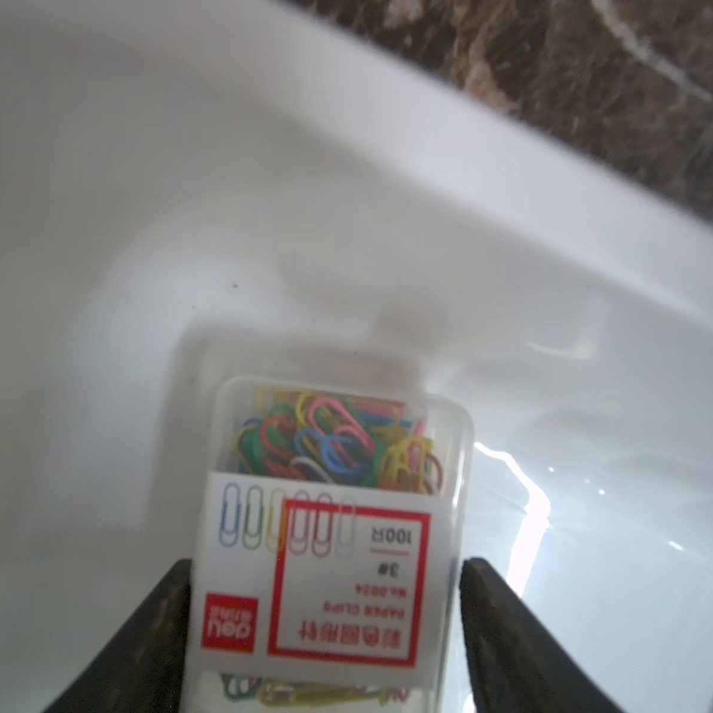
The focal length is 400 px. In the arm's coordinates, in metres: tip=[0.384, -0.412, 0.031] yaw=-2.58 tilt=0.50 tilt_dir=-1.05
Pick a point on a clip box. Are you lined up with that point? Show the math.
Clip box: at (333, 524)
Going straight down, the gripper lands at: (330, 581)
Gap right in the image ~ 0.001 m
Gap up in the image ~ 0.020 m
Image right, in the arm's axes = (cos(yaw), sin(yaw)) = (cos(-2.58), sin(-2.58)) = (-0.846, -0.533)
Image up, in the arm's axes = (-sin(yaw), cos(yaw)) = (0.533, -0.846)
Move = gap right * image right + gap up * image up = 0.001 * (-0.846, -0.533) + 0.020 * (0.533, -0.846) = (0.010, -0.017) m
New position = tip + move = (0.384, -0.412) + (0.010, -0.017) = (0.394, -0.429) m
Distance to move = sqrt(0.010**2 + (-0.017)**2) = 0.01972 m
Lined up (within 0.02 m)? 0.01972 < 0.02, so yes
